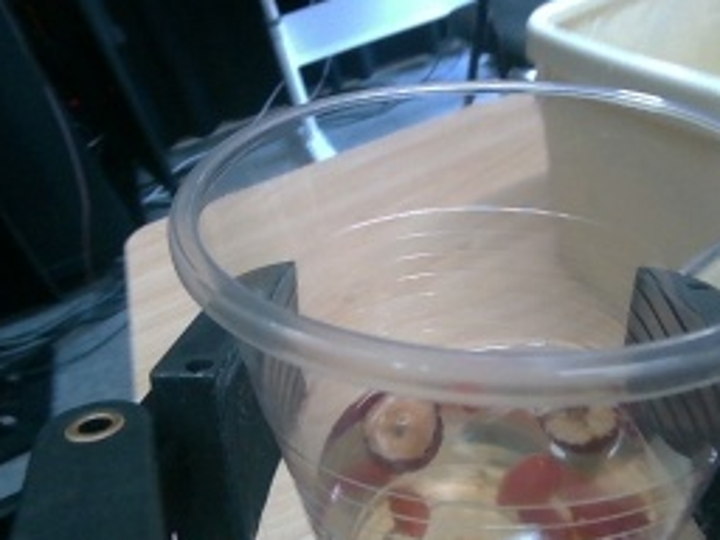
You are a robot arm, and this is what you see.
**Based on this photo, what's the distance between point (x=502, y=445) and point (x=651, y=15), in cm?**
34.5

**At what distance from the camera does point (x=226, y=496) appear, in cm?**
7.7

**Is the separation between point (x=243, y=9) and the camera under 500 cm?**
Yes.

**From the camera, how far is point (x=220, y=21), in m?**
1.998

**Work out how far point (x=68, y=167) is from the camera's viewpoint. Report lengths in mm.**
1360

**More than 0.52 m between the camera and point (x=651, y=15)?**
No.

